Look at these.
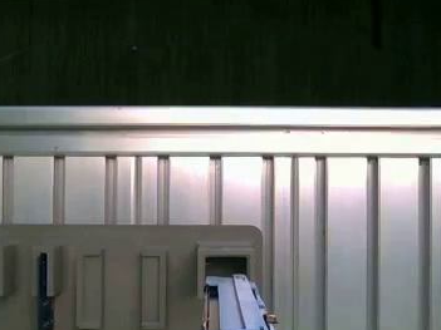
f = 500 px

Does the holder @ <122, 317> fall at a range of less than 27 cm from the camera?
Nope
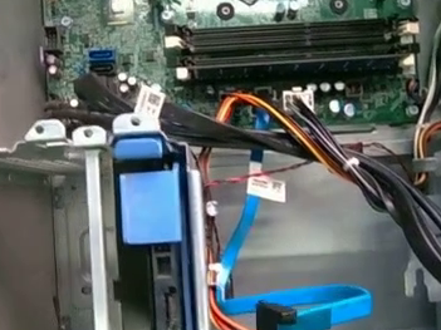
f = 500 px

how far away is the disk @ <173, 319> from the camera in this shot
Relative to the camera, the disk @ <173, 319> sits at a depth of 18.8 cm.
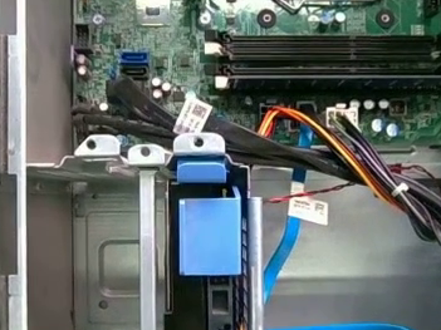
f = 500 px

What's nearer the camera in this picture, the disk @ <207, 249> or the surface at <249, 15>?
Comparing the disk @ <207, 249> and the surface at <249, 15>, the smaller distance from the camera belongs to the disk @ <207, 249>.
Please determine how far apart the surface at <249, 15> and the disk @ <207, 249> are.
The estimated distance from the disk @ <207, 249> to the surface at <249, 15> is 19.4 cm.
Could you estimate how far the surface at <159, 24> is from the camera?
The surface at <159, 24> lies at roughly 31.3 cm from the camera.
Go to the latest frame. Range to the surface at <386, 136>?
The surface at <386, 136> lies at roughly 31.2 cm from the camera.
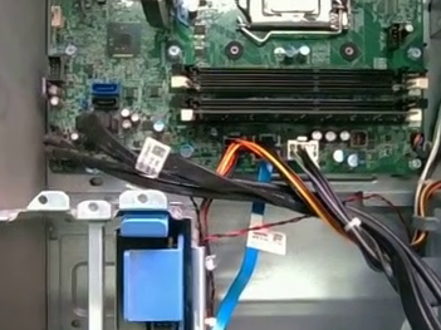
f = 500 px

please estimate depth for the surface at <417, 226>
The surface at <417, 226> is at a depth of 30.4 cm.
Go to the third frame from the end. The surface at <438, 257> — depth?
The depth at the surface at <438, 257> is 22.0 cm.
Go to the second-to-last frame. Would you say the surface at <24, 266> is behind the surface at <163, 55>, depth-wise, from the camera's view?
Nope
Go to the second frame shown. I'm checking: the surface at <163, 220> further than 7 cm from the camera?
Yep
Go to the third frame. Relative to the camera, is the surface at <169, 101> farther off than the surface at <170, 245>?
Yep
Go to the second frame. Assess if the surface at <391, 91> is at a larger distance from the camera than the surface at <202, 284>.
Yep
